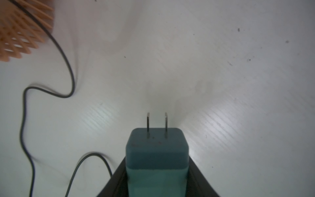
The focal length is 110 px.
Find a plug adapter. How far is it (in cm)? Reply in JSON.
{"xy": [156, 153], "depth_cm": 6.6}
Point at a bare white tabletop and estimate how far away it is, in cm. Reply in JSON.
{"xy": [221, 68], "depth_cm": 11.5}
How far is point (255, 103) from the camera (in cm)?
11.4
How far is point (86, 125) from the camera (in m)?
0.15
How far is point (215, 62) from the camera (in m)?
0.12
